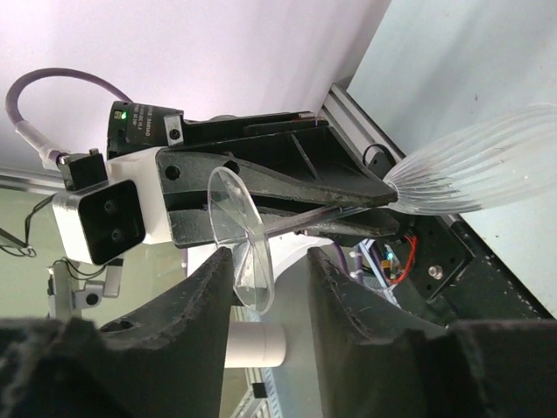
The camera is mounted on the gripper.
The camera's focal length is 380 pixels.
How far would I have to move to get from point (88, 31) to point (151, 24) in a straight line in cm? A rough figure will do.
Measured point to point, point (88, 31) and point (151, 24) are 9 cm apart.
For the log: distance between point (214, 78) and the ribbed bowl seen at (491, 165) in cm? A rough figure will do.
Point (214, 78) and the ribbed bowl seen at (491, 165) are 50 cm apart.
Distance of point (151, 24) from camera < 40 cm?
No
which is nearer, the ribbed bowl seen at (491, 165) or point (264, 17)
Looking at the ribbed bowl seen at (491, 165) and point (264, 17), the camera sits closer to the ribbed bowl seen at (491, 165).
